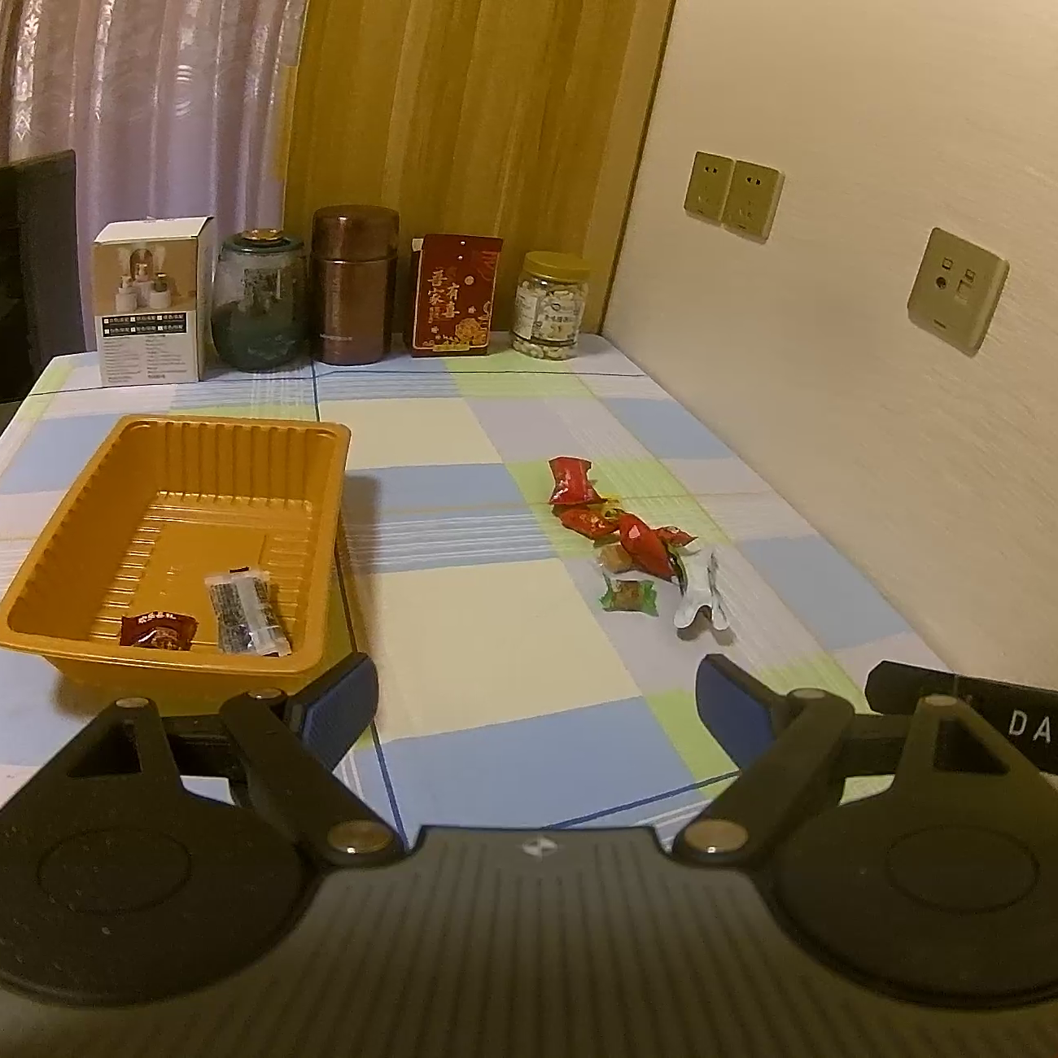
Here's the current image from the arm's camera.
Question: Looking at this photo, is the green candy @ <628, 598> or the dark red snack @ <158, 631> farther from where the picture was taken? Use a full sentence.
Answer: Of the green candy @ <628, 598> and the dark red snack @ <158, 631>, the one farther from the camera is the green candy.

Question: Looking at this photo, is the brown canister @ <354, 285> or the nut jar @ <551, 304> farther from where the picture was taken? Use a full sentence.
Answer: Of the brown canister @ <354, 285> and the nut jar @ <551, 304>, the one farther from the camera is the nut jar.

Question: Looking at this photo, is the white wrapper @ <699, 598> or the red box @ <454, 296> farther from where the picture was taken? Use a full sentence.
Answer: Of the white wrapper @ <699, 598> and the red box @ <454, 296>, the one farther from the camera is the red box.

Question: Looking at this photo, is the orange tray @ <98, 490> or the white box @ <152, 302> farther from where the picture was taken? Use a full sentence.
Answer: Of the orange tray @ <98, 490> and the white box @ <152, 302>, the one farther from the camera is the white box.

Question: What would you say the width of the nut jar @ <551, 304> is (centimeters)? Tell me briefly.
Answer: For the nut jar @ <551, 304>, the width is 9.8cm.

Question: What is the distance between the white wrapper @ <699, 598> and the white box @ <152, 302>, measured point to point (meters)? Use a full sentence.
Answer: The distance from the white wrapper @ <699, 598> to the white box @ <152, 302> is 0.641m.

